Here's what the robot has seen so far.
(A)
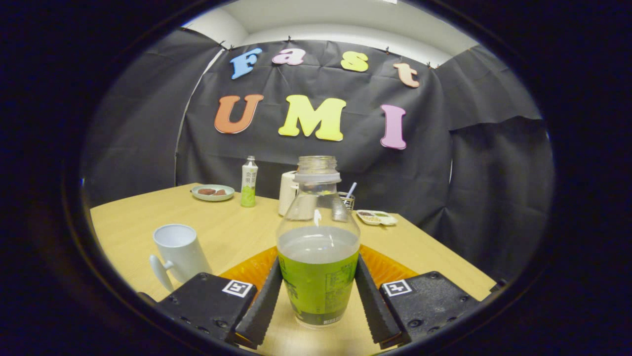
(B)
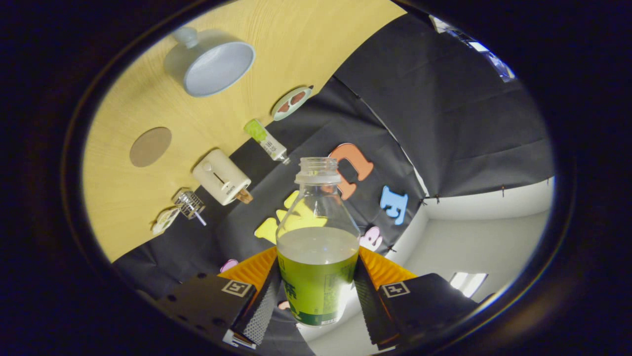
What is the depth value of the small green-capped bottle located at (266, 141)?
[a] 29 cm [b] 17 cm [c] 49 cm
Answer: c
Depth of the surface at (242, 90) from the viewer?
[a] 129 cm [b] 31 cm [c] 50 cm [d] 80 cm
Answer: b
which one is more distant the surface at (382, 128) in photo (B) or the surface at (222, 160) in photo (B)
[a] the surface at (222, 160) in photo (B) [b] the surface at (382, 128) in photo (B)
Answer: b
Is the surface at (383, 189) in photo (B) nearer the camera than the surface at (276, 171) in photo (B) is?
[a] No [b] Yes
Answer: a
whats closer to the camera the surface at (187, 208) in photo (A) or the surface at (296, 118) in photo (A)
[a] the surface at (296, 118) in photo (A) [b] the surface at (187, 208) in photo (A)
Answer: b
